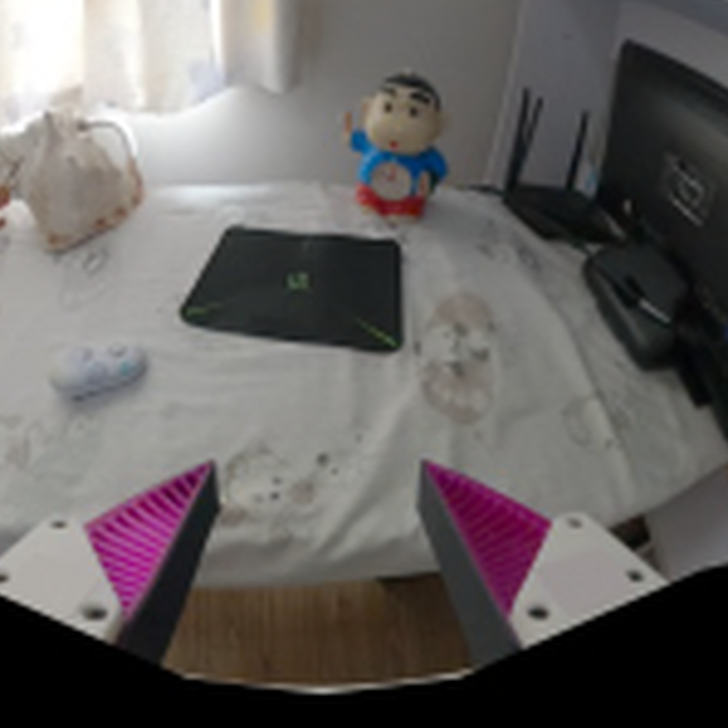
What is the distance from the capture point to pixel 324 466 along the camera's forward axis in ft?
1.206

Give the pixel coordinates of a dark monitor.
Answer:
[725,217]

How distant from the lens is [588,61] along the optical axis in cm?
70.9

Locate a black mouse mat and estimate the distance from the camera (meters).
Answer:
(305, 285), 0.514 meters

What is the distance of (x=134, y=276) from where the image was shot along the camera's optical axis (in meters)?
0.482

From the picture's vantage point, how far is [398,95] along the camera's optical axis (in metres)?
0.498

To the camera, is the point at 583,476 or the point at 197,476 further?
the point at 583,476

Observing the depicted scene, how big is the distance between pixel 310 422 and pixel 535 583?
324mm

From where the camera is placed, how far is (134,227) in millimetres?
552

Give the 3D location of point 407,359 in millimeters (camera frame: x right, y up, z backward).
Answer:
(48, 5, -462)

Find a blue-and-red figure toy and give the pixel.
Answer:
(403, 144)

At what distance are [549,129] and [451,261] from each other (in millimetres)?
581

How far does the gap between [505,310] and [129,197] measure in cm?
59.6

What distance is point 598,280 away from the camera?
564 mm

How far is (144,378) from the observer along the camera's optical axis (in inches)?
15.40

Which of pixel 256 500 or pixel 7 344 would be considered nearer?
pixel 256 500

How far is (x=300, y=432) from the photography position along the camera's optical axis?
0.386m

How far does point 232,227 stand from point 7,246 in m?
0.383

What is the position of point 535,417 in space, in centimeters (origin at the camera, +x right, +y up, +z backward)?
(18.4, -6.2, -43.4)

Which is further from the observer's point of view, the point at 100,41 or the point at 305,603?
the point at 305,603
